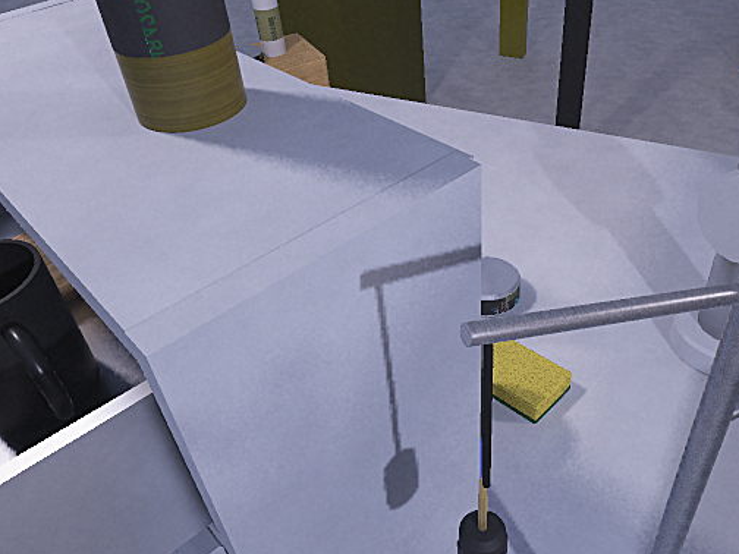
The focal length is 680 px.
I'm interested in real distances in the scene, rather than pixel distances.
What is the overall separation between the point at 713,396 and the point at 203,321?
21.2cm

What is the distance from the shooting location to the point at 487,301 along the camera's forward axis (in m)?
0.828

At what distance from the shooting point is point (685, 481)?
322mm

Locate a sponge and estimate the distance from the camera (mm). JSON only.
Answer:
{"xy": [527, 380], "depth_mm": 726}

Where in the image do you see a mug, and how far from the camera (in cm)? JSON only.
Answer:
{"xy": [3, 324], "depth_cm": 34.6}

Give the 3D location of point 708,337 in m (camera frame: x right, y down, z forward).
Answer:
(0.376, 0.067, 0.735)

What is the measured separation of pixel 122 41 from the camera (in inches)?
13.12

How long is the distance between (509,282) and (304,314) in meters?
0.606

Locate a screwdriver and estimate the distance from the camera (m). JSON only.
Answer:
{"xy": [481, 545], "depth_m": 0.286}

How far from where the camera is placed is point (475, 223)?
0.321 metres

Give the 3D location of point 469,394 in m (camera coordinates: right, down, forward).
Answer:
(0.059, 0.069, 0.394)

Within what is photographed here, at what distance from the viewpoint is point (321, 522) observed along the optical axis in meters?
0.349

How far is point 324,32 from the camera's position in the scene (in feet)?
7.625

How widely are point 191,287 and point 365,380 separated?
10.0cm

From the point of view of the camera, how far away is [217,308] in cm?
24.5

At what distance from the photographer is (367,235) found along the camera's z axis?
27.5 cm
